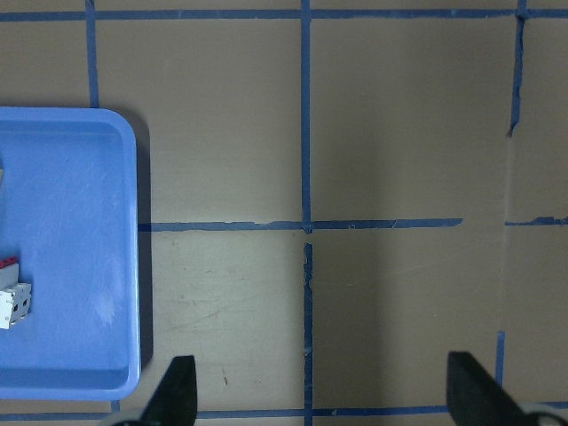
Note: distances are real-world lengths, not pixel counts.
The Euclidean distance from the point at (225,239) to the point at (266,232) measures 4.9 cm.
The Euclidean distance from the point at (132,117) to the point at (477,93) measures 39.6 cm.
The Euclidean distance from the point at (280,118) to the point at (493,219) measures 28.2 cm.
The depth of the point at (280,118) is 47.2 cm.
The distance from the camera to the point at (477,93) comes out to 47.3 cm.
